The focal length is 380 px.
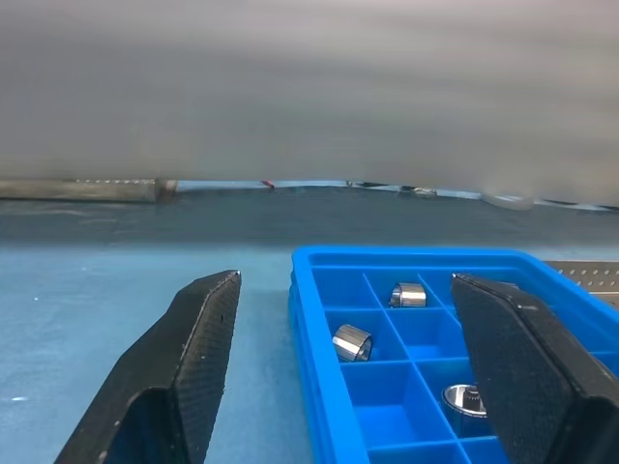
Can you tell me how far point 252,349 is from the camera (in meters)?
0.286

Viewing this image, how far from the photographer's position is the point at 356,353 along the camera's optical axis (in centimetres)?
24.8

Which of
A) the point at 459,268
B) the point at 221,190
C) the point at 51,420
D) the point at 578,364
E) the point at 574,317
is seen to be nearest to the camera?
the point at 578,364

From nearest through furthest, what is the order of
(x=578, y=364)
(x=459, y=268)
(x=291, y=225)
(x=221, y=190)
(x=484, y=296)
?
(x=578, y=364)
(x=484, y=296)
(x=459, y=268)
(x=291, y=225)
(x=221, y=190)

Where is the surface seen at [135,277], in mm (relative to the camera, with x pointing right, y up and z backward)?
(-166, -41, -364)

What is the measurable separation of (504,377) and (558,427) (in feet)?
0.049

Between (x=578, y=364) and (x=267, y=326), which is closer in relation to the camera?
(x=578, y=364)

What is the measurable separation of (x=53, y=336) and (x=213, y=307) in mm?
265

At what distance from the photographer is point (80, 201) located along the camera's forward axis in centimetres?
53.5

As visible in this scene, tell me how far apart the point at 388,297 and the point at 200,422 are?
0.907ft

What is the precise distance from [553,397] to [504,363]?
0.014 m

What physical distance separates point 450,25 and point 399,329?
1.667 feet

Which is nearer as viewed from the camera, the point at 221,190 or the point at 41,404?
the point at 41,404

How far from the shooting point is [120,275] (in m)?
0.366

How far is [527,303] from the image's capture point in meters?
0.081

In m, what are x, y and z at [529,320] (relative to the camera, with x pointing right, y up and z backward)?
(0.043, -0.017, -0.075)

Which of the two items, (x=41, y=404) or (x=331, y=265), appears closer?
(x=41, y=404)

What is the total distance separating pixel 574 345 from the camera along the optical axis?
2.73 inches

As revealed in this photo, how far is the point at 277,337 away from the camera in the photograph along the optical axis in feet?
0.982

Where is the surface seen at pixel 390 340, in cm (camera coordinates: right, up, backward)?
(5.5, -7.3, -26.4)

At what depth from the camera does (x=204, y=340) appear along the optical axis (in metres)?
0.075

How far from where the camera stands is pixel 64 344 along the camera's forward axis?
273 millimetres

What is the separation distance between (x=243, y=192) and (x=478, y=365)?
56.3cm
